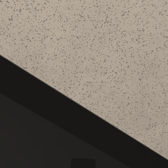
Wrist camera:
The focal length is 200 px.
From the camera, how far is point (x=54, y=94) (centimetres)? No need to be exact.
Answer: 74 cm
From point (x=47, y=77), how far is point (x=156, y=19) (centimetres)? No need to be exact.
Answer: 11 cm
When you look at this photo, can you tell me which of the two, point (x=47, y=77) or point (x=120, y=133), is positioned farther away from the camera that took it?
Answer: Point (x=120, y=133)
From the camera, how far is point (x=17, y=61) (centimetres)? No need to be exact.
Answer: 20 cm
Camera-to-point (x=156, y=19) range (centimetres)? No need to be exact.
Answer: 17 cm
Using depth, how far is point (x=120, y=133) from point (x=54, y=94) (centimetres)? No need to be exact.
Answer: 32 cm
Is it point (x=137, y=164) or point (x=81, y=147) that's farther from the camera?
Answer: Point (x=137, y=164)
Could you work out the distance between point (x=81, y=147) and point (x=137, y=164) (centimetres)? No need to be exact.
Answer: 25 cm
